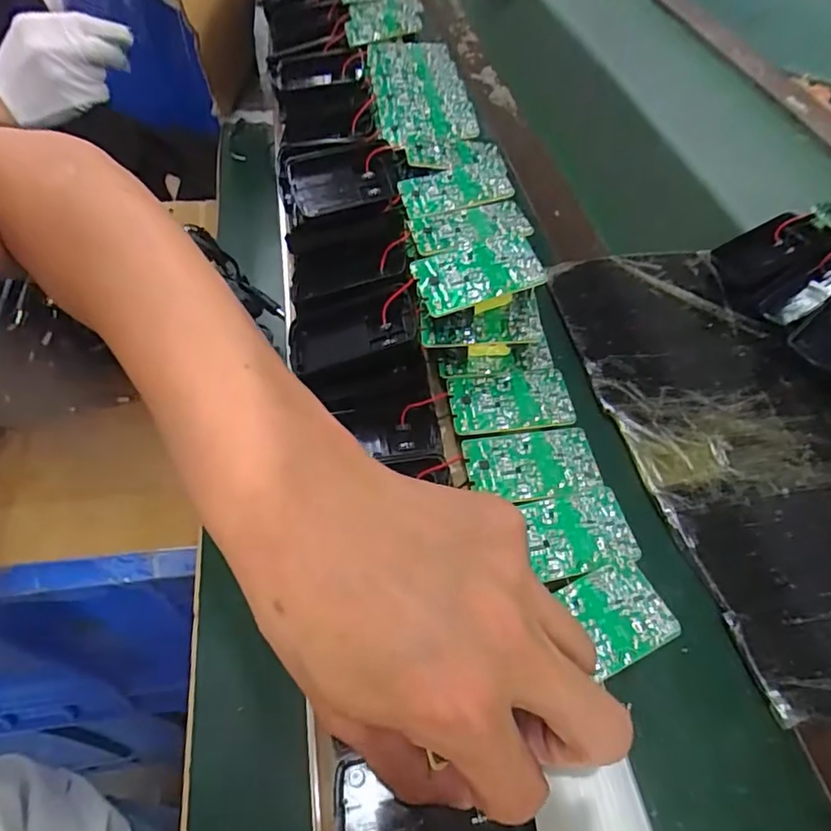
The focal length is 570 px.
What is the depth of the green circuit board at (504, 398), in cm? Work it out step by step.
Edge pixels: (450, 409), (570, 396)
Physical size ≈ 6.3 cm
Size in pixels = √((570 − 450)² + (409 − 396)²) = 121 px
Depth = focal length × physical size / size in pixels = 570 × 6.3 / 121 = 29.7 cm
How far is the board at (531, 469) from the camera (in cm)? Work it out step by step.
Edge pixels: (467, 474), (594, 458)
Physical size ≈ 6.2 cm
Size in pixels = √((594 − 467)² + (474 − 458)²) = 128 px
Depth = focal length × physical size / size in pixels = 570 × 6.2 / 128 = 27.6 cm
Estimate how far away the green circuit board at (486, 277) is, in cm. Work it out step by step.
Edge pixels: (417, 292), (536, 256)
Physical size ≈ 6.4 cm
Size in pixels = √((536 − 417)² + (292 − 256)²) = 124 px
Depth = focal length × physical size / size in pixels = 570 × 6.4 / 124 = 29.4 cm
